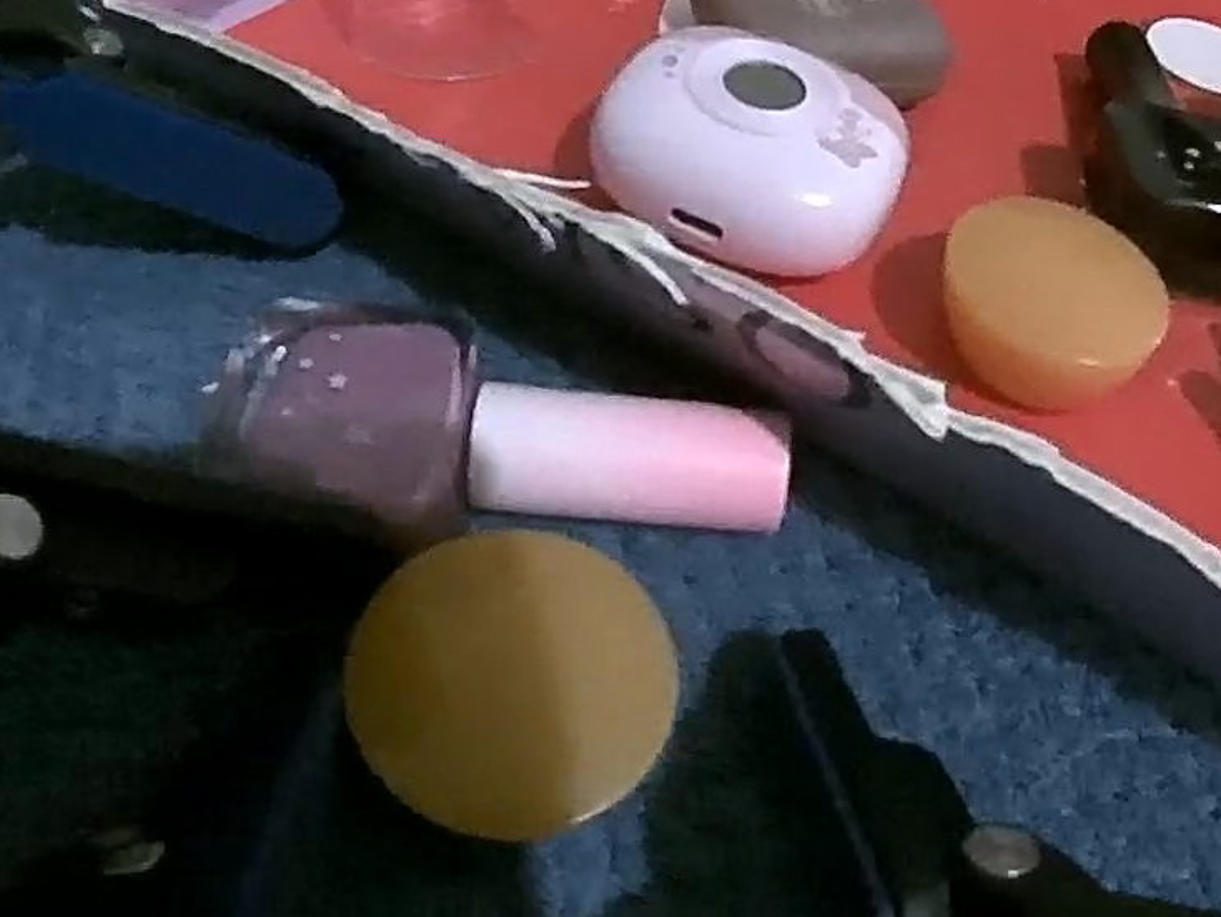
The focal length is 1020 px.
Width across the round tan soap-like puck seen at (x=504, y=666), please.
1) 0.037 meters
2) 0.014 meters
3) 0.023 meters
1) 0.037 meters

what is distance of the round tan soap-like puck seen at (x=504, y=666) to the camera
1) 0.111 meters
2) 0.159 meters
1) 0.111 meters

